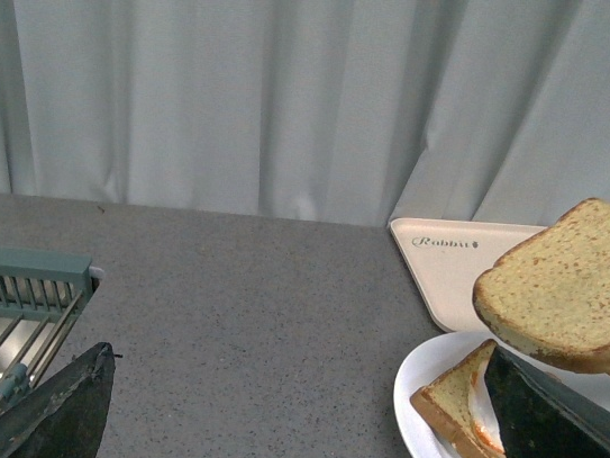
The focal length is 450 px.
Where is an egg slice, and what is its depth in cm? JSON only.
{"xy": [485, 427], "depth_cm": 33.9}
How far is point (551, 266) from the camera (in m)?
0.311
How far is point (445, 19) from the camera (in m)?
0.543
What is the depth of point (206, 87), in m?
0.600
